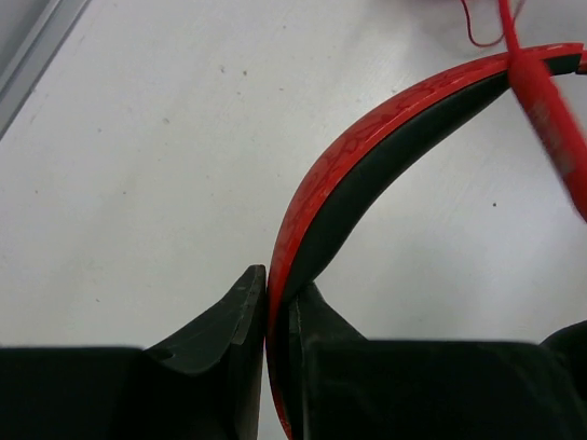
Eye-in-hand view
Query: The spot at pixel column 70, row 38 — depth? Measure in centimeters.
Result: 51.0 centimeters
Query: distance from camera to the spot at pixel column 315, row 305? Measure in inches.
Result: 4.1 inches
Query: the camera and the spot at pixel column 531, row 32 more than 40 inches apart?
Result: no
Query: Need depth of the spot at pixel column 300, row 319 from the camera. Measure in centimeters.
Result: 9.6 centimeters
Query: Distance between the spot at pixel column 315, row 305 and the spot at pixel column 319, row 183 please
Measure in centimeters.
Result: 3.1 centimeters
